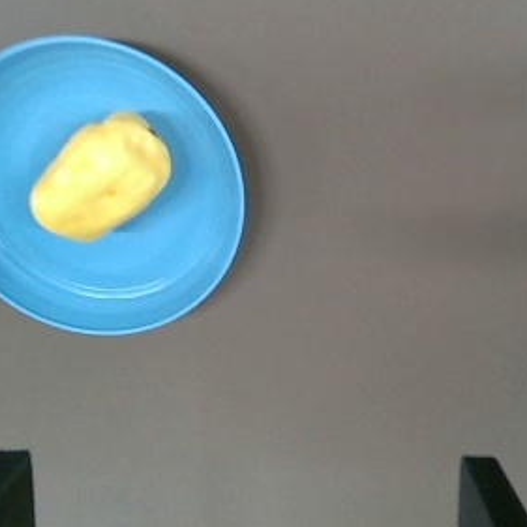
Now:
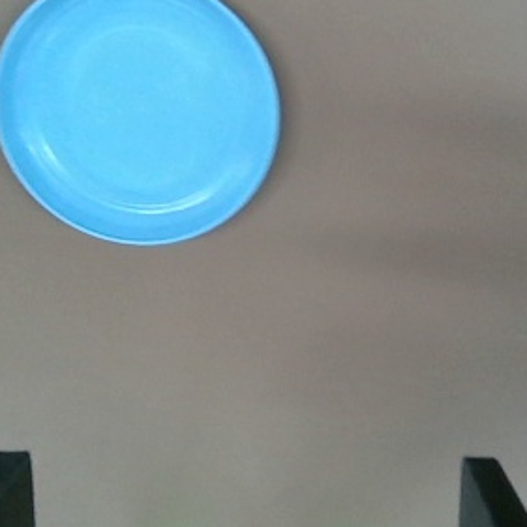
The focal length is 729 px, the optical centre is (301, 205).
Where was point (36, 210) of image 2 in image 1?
[12, 307]
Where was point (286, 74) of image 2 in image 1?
[248, 121]
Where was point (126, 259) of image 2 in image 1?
[115, 348]
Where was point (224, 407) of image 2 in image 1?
[253, 496]
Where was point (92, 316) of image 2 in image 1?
[93, 411]
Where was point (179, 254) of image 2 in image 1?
[170, 335]
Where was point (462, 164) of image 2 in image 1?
[475, 193]
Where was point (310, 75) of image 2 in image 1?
[276, 119]
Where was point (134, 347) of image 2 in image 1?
[143, 440]
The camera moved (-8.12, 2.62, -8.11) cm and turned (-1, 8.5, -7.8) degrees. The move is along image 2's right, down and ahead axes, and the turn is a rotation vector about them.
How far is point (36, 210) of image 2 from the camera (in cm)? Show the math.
Match in image 1: (12, 307)
Lens distortion: small
Without the rotation = (12, 307) rotated by (1, -8.5, 7.8) degrees = (-133, 251)
Parallax in x = -133 - 36 = -169 px
Pixels from centre = -133 - 301 = -434 px
Depth = (focal length · move right - pixels from centre · move ahead) / parallax = (729 · (-8.12) - (-434) · (-8.11)) / (-169) = (-5919.48 - 3519.74) / (-169) = -9439.22 / (-169) = 55.9 cm
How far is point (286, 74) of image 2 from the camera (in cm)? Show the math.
Match in image 1: (248, 121)
Lens distortion: small
Without the rotation = (248, 121) rotated by (1, -8.5, 7.8) degrees = (151, 92)
Parallax in x = 151 - 286 = -135 px
Pixels from centre = 151 - 301 = -150 px
Depth = (focal length · move right - pixels from centre · move ahead) / parallax = (729 · (-8.12) - (-150) · (-8.11)) / (-135) = (-5919.48 - 1216.5) / (-135) = -7135.98 / (-135) = 52.9 cm
